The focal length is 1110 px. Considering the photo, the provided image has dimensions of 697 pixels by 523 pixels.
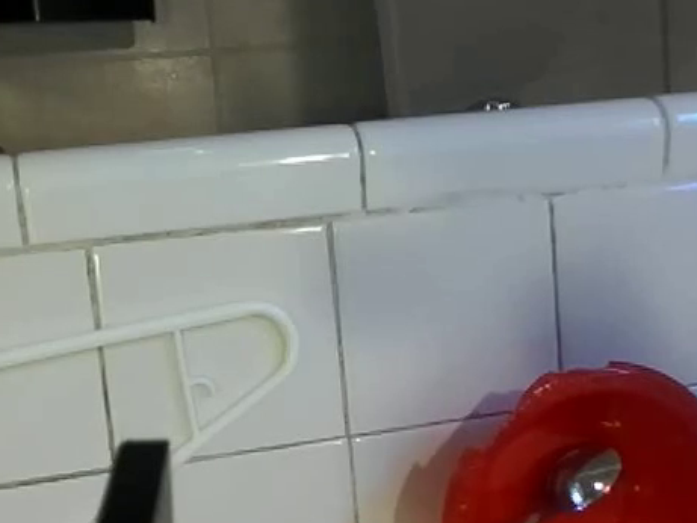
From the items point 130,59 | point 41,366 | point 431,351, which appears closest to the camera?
point 41,366

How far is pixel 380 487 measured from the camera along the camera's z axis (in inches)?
20.63

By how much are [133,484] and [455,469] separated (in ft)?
1.33

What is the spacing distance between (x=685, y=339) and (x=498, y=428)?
0.11 meters

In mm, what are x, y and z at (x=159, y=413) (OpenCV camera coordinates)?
(-86, 69, 492)

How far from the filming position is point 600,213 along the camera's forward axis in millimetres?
545

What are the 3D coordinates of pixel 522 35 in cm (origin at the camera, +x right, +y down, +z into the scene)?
(14.0, -18.3, 93.5)

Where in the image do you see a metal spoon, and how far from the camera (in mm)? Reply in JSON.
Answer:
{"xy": [587, 485], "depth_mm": 544}

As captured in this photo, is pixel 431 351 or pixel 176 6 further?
pixel 176 6

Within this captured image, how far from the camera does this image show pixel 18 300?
1.546 ft

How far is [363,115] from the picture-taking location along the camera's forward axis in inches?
53.25

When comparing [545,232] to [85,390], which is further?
[545,232]

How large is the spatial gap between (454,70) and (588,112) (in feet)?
1.78

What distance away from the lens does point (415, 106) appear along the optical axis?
1.19m

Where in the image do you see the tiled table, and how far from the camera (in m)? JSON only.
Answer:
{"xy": [457, 306], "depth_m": 0.528}

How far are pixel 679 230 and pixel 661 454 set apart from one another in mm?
109

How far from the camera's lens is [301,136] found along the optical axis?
508 millimetres

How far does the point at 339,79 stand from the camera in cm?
137.1

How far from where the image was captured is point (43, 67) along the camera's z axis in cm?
127.5
